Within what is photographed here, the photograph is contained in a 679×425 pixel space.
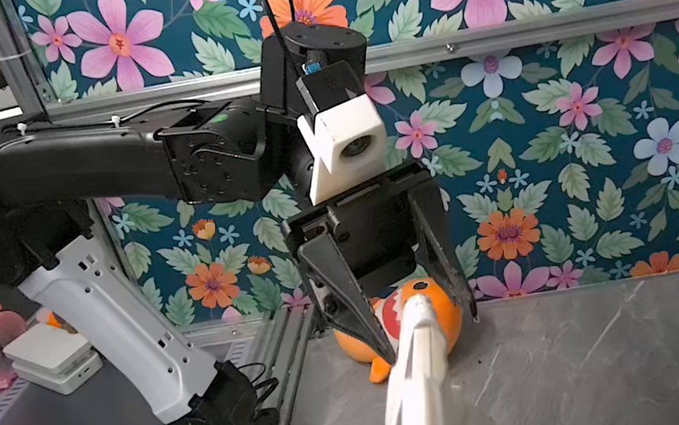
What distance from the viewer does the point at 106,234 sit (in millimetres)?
936

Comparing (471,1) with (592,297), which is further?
(592,297)

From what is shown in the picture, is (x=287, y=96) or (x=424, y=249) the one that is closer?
(x=424, y=249)

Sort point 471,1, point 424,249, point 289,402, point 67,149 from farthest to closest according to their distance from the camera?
point 289,402 > point 471,1 > point 67,149 > point 424,249

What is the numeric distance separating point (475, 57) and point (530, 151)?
161 mm

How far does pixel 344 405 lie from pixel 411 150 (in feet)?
1.183

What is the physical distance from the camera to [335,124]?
0.282m

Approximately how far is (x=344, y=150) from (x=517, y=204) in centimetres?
58.8

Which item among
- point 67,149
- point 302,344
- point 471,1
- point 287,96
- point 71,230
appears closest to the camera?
point 287,96

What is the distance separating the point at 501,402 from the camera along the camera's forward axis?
67.1 centimetres

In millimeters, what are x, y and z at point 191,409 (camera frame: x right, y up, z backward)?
(-153, -196, -595)

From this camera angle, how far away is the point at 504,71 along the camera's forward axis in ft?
2.390

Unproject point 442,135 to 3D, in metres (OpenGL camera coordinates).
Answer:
(0.162, 0.110, -0.784)

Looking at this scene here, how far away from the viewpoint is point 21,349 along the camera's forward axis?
96.5 cm

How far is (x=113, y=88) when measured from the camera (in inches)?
32.83

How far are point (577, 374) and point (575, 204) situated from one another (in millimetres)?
257

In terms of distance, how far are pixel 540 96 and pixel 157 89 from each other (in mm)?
558

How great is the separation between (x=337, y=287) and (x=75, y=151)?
0.262 m

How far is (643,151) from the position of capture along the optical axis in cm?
74.4

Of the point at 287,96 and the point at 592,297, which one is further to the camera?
the point at 592,297

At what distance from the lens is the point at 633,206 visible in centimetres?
78.4

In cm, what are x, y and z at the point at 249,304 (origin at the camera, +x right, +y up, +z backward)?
(-15.3, -15.3, -97.9)

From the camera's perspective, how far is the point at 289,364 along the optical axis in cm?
83.8
